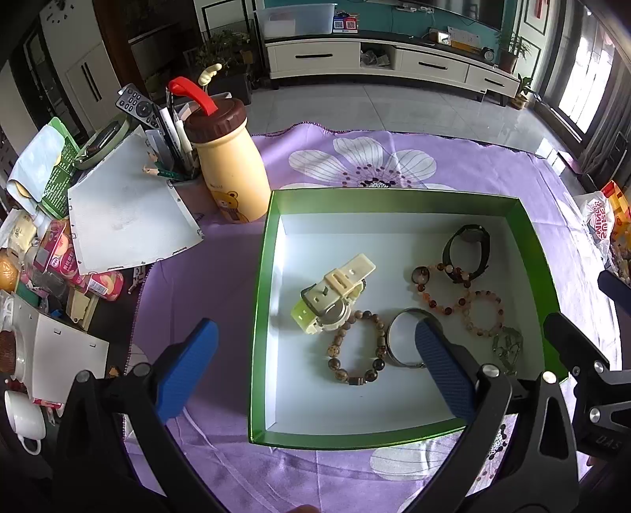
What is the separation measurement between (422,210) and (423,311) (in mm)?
104

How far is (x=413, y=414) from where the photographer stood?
0.173 metres

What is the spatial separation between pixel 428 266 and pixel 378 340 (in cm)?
10.0

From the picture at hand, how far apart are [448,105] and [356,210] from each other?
5.595 ft

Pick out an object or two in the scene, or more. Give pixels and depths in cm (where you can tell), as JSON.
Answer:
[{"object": "brown bead bracelet", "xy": [357, 347]}, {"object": "metal bangle", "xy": [402, 339]}, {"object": "black watch", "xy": [467, 246], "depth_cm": 25.4}, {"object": "brown lid", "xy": [216, 122], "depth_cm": 17.9}, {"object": "cream watch", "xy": [335, 296], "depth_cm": 17.8}, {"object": "pen holder", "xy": [177, 157], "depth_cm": 25.9}]

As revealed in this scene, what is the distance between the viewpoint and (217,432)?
6.72 inches

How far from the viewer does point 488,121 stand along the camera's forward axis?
1237 mm

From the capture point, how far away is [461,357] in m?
0.072

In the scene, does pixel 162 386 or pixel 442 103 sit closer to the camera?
pixel 162 386

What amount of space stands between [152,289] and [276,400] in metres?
0.195

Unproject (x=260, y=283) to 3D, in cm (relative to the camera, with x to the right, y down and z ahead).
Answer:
(-4.0, 2.4, 17.2)

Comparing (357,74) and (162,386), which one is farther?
(357,74)

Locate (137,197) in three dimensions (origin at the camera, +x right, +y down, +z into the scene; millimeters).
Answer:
(-218, -65, 235)

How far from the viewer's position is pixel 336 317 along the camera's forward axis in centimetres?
21.1

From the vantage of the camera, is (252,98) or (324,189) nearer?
(324,189)

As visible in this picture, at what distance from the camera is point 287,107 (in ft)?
4.210

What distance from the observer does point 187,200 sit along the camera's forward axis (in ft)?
0.872

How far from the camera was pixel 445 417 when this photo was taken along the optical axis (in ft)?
0.544
